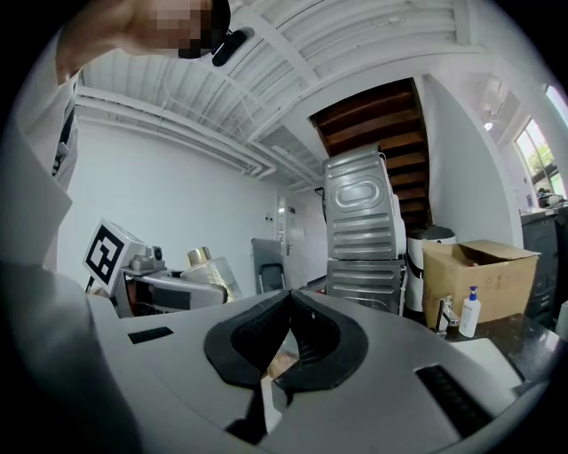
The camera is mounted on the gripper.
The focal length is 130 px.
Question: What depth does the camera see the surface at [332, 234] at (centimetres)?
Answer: About 95.4 centimetres

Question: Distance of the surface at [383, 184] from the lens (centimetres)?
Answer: About 75.7 centimetres

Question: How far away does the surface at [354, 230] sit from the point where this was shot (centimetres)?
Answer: About 85.6 centimetres

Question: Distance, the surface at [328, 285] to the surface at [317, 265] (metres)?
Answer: About 2.629 metres

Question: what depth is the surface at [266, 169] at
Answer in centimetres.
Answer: About 216.4 centimetres

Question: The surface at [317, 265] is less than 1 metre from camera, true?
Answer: No

